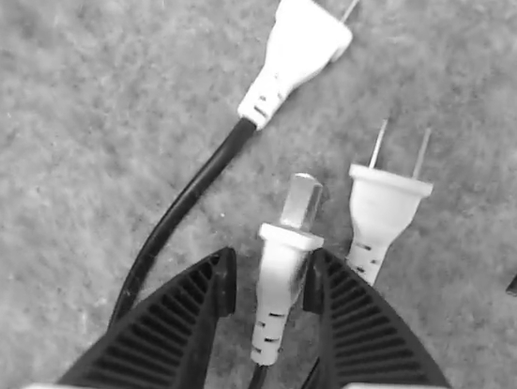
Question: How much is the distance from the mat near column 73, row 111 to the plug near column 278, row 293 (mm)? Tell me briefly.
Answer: ~83 millimeters

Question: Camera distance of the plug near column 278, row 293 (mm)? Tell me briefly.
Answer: 127 millimeters, roughly.

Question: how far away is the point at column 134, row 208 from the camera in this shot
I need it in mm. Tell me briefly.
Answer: The point at column 134, row 208 sits about 131 millimeters away.

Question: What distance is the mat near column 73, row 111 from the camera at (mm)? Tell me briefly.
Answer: Depth: 130 millimeters.

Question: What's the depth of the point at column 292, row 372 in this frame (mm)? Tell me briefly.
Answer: It's roughly 135 millimeters from the lens.

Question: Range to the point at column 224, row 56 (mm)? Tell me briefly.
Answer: Somewhere near 140 millimeters.

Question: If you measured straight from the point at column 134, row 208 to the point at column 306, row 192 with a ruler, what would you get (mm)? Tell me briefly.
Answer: My estimate is 54 millimeters.

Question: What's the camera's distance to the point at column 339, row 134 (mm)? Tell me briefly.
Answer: It's about 146 millimeters away.

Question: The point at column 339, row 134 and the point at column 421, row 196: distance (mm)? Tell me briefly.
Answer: roughly 35 millimeters

